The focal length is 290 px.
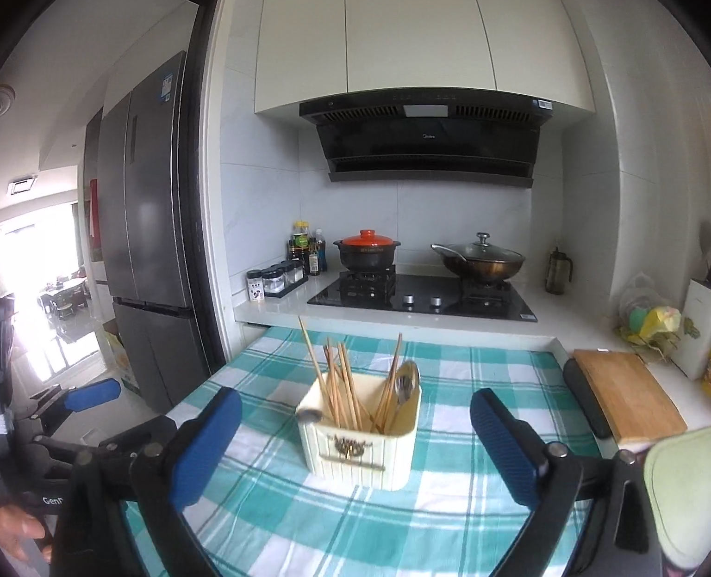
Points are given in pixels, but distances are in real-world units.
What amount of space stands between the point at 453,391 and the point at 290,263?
2.669 feet

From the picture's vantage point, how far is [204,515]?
10.69 inches

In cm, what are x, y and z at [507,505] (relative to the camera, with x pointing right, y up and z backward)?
(22.4, -31.2, -27.9)

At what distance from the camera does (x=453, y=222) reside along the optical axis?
1.202 metres

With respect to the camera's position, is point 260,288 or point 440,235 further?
point 440,235

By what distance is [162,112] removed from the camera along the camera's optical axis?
74.6 cm

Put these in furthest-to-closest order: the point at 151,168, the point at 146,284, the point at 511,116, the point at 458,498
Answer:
the point at 146,284, the point at 151,168, the point at 511,116, the point at 458,498

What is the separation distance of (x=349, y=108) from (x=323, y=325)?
2.436 feet

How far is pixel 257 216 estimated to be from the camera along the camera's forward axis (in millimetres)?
1050

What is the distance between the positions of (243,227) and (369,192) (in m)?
0.602

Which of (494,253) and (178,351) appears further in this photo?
(178,351)

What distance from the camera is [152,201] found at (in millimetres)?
871

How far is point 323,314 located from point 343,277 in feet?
0.810

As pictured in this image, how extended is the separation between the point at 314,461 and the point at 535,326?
0.707 meters

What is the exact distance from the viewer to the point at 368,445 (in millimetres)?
318

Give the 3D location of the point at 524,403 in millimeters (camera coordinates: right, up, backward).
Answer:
(361, -240, -492)

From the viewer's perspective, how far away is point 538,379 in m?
0.563

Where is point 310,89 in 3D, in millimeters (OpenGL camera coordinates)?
(-159, 722, -838)

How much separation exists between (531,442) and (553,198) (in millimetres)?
1347

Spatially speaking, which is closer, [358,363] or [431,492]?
[431,492]

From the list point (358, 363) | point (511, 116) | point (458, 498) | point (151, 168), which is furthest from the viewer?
point (151, 168)

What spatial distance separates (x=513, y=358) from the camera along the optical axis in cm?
65.9

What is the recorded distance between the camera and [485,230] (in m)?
1.166
